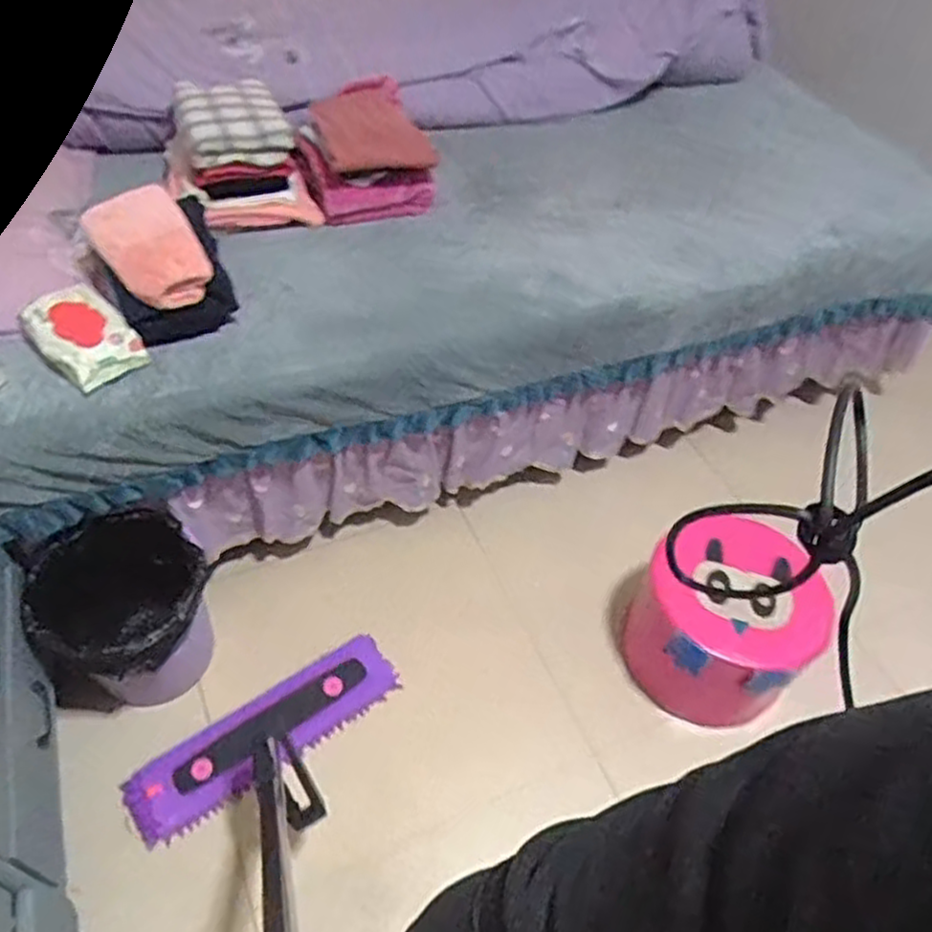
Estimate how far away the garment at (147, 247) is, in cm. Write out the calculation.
Opposite edges: (118, 195), (180, 308)
Physical size ≈ 20.6 cm
Apparent size = √((180 − 118)² + (308 − 195)²) = 129 px
Focal length ≈ 740 px
Depth = focal length × physical size / apparent size = 740 × 20.6 / 129 = 118.2 cm
